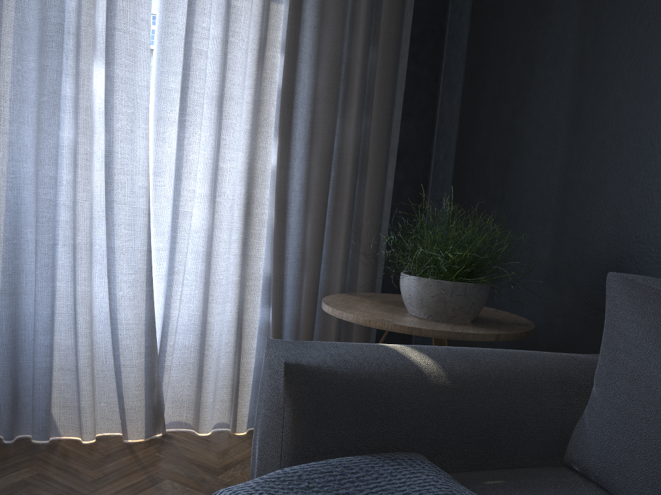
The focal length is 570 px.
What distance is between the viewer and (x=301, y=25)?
206cm

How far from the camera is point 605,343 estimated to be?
101 cm

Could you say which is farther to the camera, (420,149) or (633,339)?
(420,149)

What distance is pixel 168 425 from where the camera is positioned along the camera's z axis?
2113 millimetres

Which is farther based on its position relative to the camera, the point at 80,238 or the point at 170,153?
the point at 170,153

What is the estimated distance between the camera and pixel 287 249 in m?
2.13

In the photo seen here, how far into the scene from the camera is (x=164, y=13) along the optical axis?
1962 millimetres

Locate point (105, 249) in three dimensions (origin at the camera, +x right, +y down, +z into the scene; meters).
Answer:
(-0.77, -0.03, 1.97)

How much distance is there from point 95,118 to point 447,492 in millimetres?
1661

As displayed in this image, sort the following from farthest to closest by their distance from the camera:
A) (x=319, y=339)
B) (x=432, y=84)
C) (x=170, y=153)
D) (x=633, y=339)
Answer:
(x=432, y=84), (x=319, y=339), (x=170, y=153), (x=633, y=339)

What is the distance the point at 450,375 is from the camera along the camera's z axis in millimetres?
1095

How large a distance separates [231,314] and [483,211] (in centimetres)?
100

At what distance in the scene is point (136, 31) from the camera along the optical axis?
1.92 metres

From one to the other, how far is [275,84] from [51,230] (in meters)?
0.91

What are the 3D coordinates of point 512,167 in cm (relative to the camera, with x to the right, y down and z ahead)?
(61, -30, 192)

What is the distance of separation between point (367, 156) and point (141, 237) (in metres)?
0.90

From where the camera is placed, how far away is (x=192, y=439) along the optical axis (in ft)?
6.76

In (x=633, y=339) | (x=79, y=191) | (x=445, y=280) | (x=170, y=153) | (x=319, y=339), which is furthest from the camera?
(x=319, y=339)

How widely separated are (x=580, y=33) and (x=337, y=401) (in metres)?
1.31

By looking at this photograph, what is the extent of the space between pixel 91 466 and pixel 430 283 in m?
1.21

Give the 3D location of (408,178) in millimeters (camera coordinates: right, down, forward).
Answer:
(336, -336, 2471)

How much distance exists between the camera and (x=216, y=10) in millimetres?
2019

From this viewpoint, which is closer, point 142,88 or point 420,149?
point 142,88
